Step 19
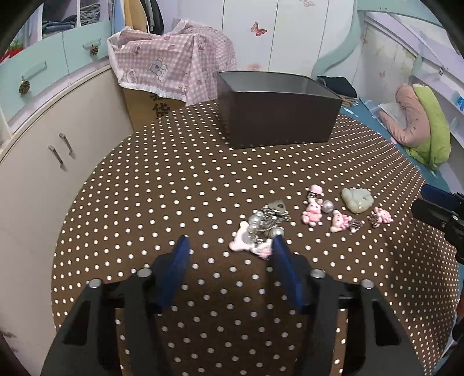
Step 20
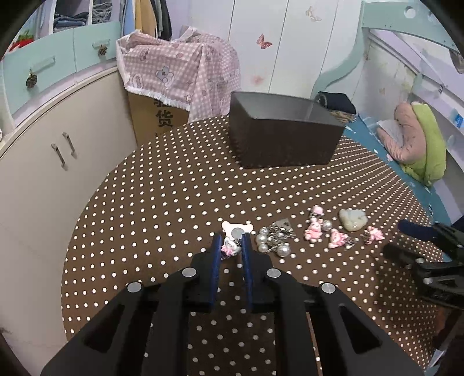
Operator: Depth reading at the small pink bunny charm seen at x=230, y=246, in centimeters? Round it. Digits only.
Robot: 13
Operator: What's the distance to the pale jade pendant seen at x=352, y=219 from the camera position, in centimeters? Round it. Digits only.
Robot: 17
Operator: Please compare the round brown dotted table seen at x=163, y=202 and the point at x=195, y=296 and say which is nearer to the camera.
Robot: point at x=195, y=296
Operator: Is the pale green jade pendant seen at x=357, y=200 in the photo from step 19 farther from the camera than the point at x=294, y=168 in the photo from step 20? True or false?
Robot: false
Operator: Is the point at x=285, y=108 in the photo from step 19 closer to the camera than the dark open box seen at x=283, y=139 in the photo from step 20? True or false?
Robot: true
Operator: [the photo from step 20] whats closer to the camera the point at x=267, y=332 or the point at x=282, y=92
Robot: point at x=267, y=332
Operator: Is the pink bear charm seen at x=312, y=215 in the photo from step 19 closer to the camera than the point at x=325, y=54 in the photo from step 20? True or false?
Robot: true
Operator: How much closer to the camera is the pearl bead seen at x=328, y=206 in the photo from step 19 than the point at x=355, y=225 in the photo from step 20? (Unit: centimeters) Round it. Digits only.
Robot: 2
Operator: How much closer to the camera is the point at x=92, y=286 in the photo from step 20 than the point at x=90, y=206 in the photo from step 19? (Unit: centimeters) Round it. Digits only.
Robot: 4
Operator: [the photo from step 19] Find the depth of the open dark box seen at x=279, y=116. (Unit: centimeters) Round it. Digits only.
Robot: 17
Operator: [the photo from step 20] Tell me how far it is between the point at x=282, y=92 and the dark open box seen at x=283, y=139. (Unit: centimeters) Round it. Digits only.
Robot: 145
